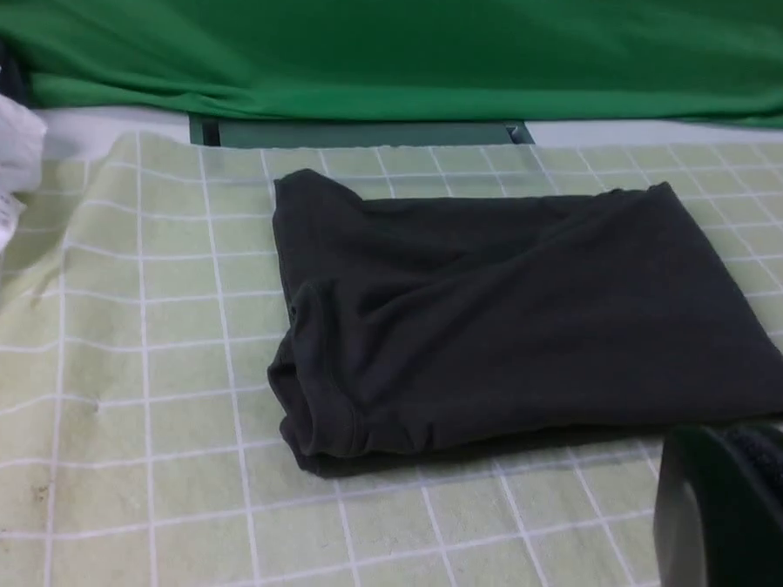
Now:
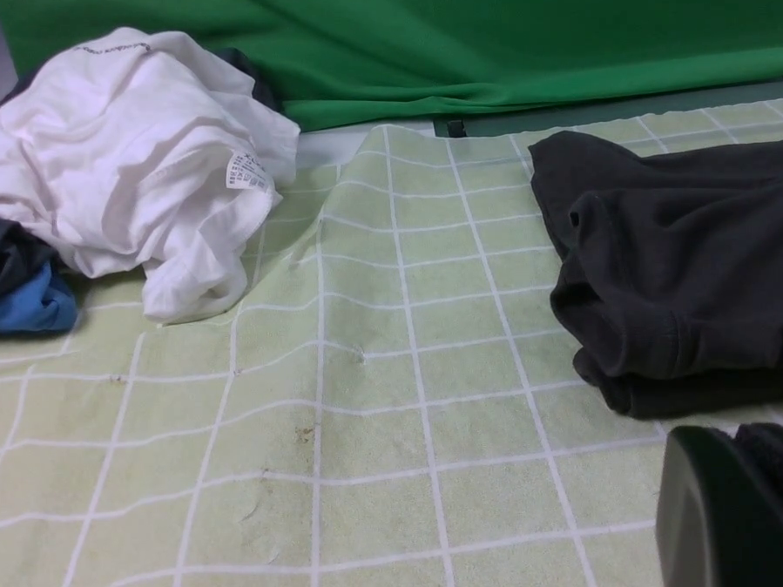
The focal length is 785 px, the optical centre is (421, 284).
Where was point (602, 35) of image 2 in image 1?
[355, 59]
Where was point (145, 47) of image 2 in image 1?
out of view
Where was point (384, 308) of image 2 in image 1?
[122, 351]
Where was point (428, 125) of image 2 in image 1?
[184, 121]
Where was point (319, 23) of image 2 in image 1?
[74, 7]
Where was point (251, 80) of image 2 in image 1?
out of view
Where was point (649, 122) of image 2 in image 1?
[384, 155]
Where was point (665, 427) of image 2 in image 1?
[341, 485]
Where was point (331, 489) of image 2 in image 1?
[62, 543]
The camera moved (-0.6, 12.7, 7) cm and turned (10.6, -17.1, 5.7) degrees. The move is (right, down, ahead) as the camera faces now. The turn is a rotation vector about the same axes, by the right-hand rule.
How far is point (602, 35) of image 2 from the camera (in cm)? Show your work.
Match in image 1: (355, 59)
Lens distortion: small
With the camera's turn undone = (355, 59) rotated by (-10.6, 17.1, -5.7) degrees = (576, 204)
Shift in y = 204 - 35 = 169 px
Pixels from centre = 204 - 284 = -80 px
Depth = (focal length * move down - pixels from centre * move ahead) / shift = (785 * 12.7 - (-80) * 7) / 169 = (9969.5 - (-560)) / 169 = 10529.5 / 169 = 62.3 cm
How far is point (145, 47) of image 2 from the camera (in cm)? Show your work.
Match in image 1: out of view, so can't triangulate
Estimated depth: about 49.3 cm
